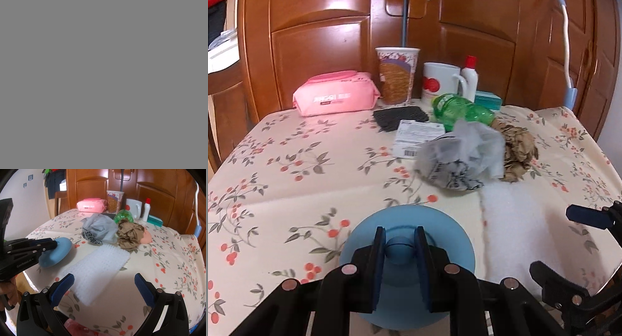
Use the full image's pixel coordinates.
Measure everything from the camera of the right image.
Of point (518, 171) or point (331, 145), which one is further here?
point (331, 145)

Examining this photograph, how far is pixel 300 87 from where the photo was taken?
307 millimetres

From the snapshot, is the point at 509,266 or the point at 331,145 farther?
the point at 331,145

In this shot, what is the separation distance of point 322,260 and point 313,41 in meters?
0.441

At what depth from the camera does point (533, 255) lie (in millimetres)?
146

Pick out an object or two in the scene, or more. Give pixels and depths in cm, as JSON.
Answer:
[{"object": "blue lid", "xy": [449, 237], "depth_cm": 12.3}, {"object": "tabletop", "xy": [279, 177], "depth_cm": 19.9}]

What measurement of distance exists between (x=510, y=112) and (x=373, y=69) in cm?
37.0

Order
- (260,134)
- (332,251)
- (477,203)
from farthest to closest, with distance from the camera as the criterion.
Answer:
(260,134) > (477,203) > (332,251)

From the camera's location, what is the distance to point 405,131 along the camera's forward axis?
0.879ft

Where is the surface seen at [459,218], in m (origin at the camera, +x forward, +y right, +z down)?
(0.178, 0.043, 0.048)

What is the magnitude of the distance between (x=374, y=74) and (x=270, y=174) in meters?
0.322

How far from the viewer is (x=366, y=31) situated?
1.128 feet

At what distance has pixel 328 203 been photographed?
0.177 m

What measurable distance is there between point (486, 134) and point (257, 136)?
1.285 feet

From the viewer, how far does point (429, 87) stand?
39.5 centimetres

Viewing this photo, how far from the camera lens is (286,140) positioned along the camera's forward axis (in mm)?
274

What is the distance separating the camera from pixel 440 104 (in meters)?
0.297

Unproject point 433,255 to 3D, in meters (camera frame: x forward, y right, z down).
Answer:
(0.090, 0.010, 0.043)
